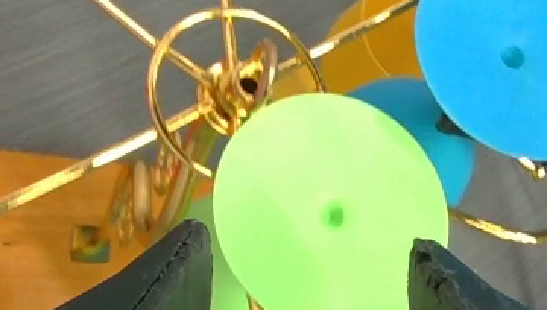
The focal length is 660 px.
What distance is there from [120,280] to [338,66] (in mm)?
379

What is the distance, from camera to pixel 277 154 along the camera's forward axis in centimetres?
19.9

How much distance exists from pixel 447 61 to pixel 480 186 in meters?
0.478

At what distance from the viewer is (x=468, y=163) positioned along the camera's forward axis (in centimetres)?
28.1

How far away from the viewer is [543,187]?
2.261ft

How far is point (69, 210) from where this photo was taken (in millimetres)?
471

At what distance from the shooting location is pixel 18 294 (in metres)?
0.443

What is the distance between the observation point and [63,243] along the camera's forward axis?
0.462 meters

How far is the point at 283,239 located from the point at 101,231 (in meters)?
0.310

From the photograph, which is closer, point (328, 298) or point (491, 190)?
point (328, 298)

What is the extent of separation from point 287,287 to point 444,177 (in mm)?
112

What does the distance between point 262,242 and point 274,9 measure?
443mm

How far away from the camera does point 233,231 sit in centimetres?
18.8

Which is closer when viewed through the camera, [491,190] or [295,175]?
[295,175]

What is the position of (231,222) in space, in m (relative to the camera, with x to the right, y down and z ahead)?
(-0.011, 0.019, 0.189)

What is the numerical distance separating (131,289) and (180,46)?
1.538 ft

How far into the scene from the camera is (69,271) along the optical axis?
459 millimetres

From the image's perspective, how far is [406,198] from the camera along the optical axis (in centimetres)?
20.4

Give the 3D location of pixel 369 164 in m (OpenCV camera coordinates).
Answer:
(0.031, 0.003, 0.205)

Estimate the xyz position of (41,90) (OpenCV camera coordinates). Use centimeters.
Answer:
(-17.1, -4.8, 50.2)
